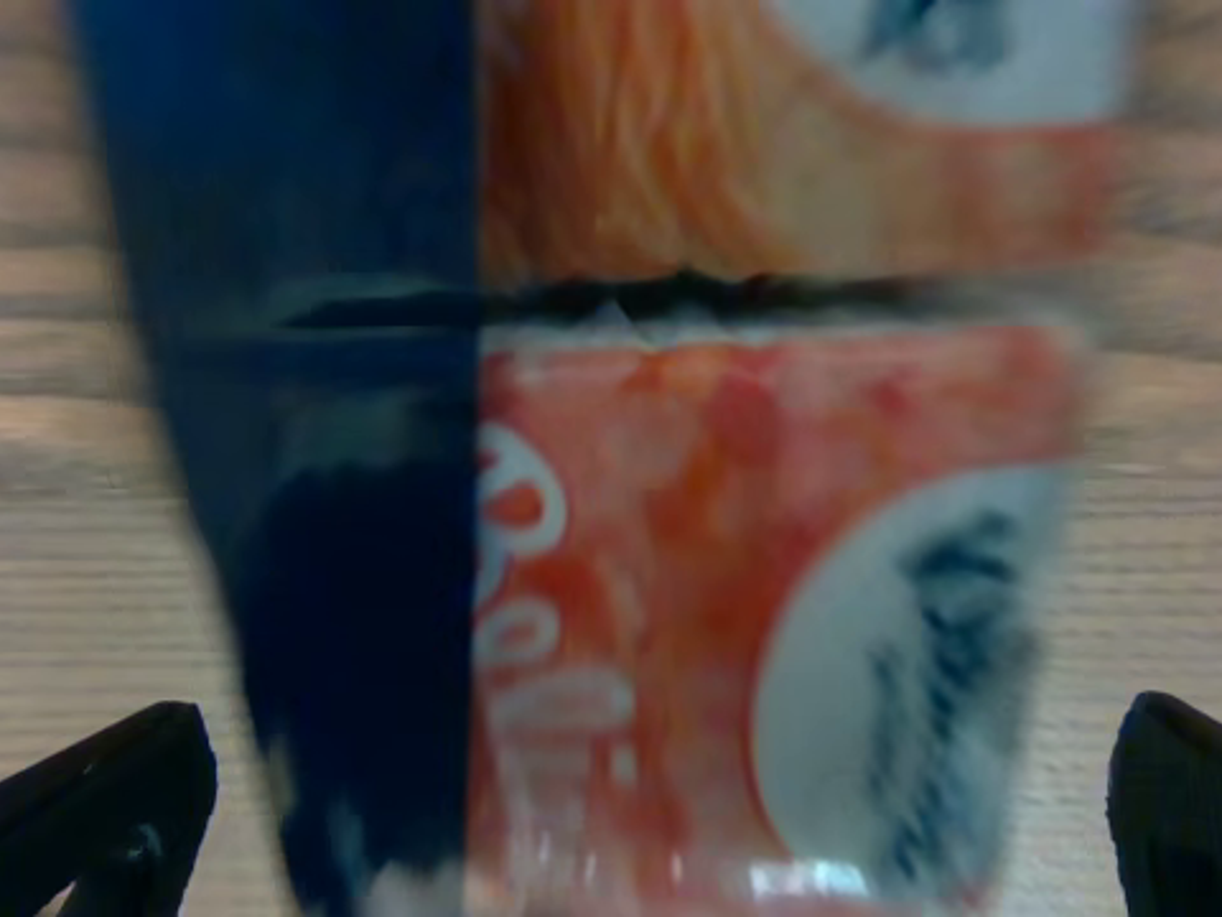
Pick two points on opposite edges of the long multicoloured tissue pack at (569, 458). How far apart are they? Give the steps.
Actual size ≈ 13.3 cm
Opposite edges: (179, 458), (1073, 458)
Size in the image = 1073 - 179 = 894 px
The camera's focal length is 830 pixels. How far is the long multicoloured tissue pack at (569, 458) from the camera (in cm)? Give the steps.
Depth = focal length × actual size / size in the image = 830 × 13.3 / 894 = 12.3 cm
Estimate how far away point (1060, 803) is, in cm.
14.1
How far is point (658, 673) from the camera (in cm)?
13.2
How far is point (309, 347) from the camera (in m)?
0.12
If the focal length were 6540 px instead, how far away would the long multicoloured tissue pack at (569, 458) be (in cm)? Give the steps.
Depth = focal length × actual size / size in the image = 6540 × 13.3 / 894 = 97.3 cm
